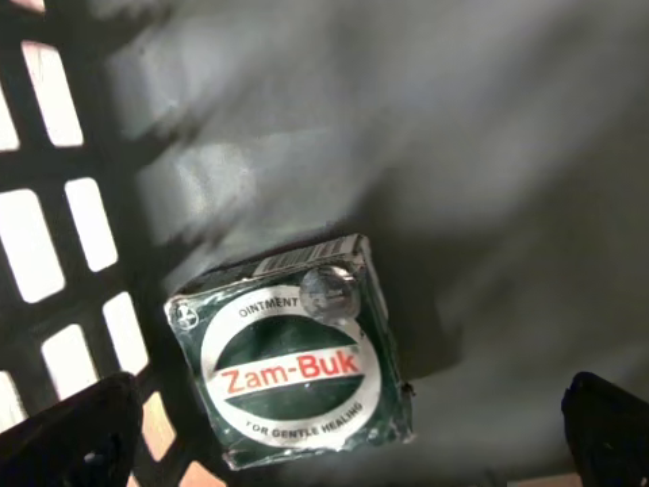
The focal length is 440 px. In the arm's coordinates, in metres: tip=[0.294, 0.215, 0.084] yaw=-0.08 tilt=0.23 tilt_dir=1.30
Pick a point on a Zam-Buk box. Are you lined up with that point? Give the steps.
Zam-Buk box: at (292, 357)
Where the gripper would land: (339, 331)
Error right in the image ~ -0.013 m
Error up in the image ~ -0.009 m
Image right, in the arm's axes = (cos(yaw), sin(yaw)) = (cos(-0.08), sin(-0.08)) = (0.997, -0.080)
Image up, in the arm's axes = (-sin(yaw), cos(yaw)) = (0.080, 0.997)
Move = error right * image right + error up * image up = -0.013 * (0.997, -0.080) + (-0.009) * (0.080, 0.997) = (-0.014, -0.008) m
New position = tip + move = (0.294, 0.215) + (-0.014, -0.008) = (0.280, 0.207) m
Distance to move = sqrt((-0.014)**2 + (-0.008)**2) = 0.016 m
Lined up (within 0.02 m)? 0.016 < 0.02, so yes
